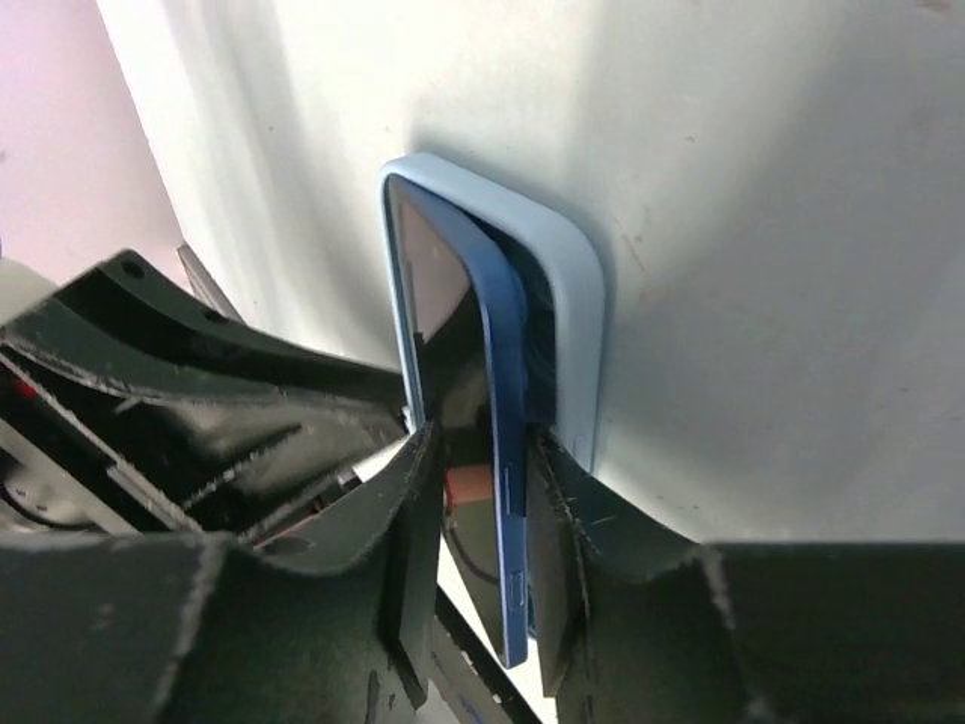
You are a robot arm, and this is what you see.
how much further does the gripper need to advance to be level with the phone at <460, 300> The fingertips would draw level with the phone at <460, 300> after a forward move of 0.012 metres.
